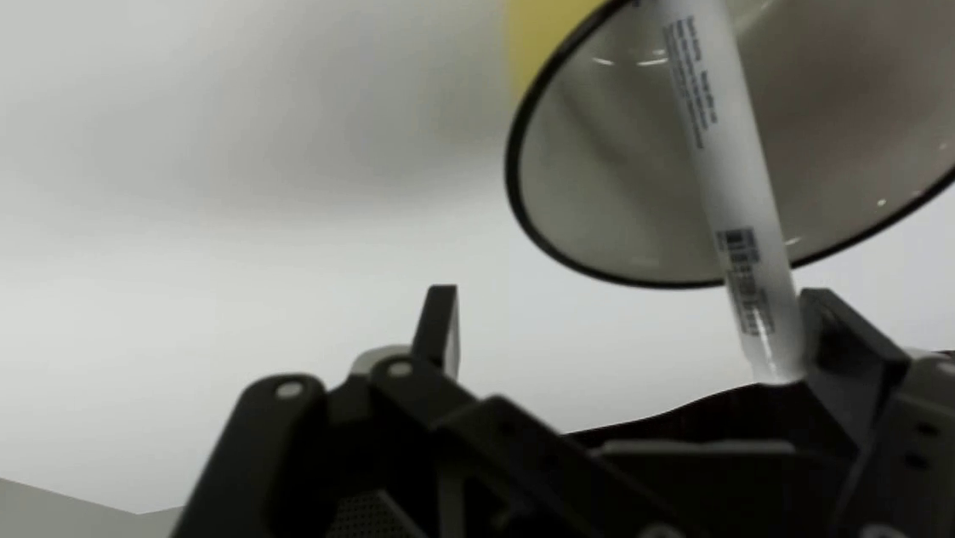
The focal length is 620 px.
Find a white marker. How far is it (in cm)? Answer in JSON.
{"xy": [689, 0], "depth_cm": 13.1}
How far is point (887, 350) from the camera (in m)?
0.126
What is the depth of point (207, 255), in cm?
27.1
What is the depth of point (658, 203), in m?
0.178
